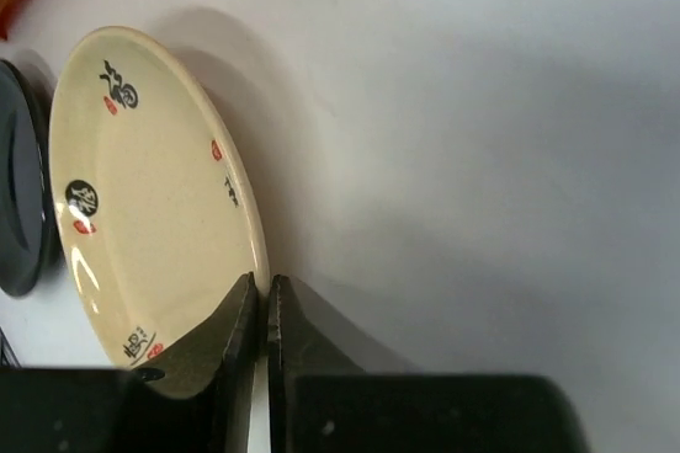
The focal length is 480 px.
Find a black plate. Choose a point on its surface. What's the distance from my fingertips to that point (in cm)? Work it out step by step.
Where the fingertips would meet: pixel (265, 288), depth ≈ 14.9 cm
Black plate: pixel (8, 123), depth ≈ 31.1 cm
Ahead = object depth - fingertip depth = 31.1 - 14.9 = 16.2 cm
Right of the fingertips ≈ -17.5 cm
Down from the fingertips ≈ -8.9 cm
Total distance = √(ahead² + right² + down²) = √(16.2² + (-17.5)² + (-8.9)²) = 25.5 cm
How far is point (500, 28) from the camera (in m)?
0.11
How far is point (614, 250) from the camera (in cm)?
9.5
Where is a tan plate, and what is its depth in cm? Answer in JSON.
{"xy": [158, 220], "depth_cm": 19.7}
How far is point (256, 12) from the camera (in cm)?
15.9
